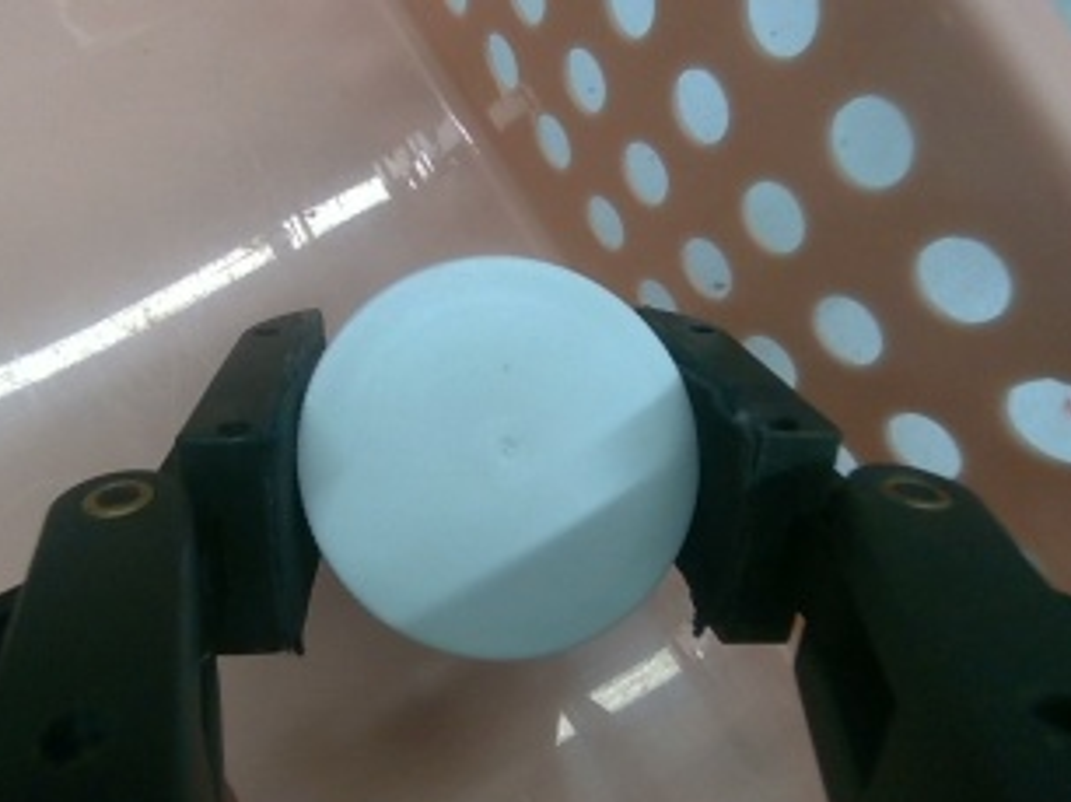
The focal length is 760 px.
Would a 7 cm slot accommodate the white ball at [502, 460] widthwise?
Yes

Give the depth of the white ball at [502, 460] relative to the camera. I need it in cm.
Approximately 6.9 cm

